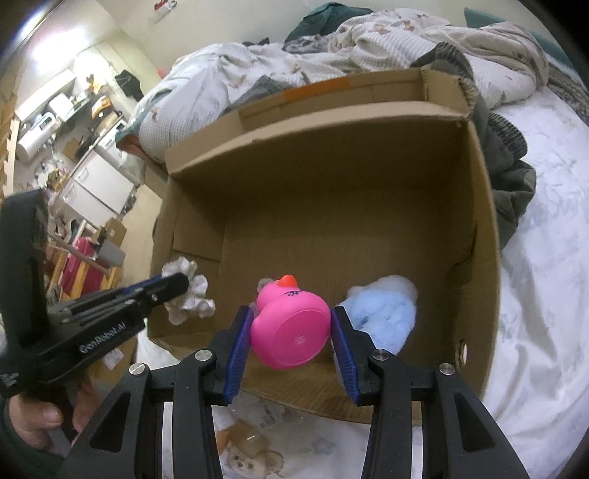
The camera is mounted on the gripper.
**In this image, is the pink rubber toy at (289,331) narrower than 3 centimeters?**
no

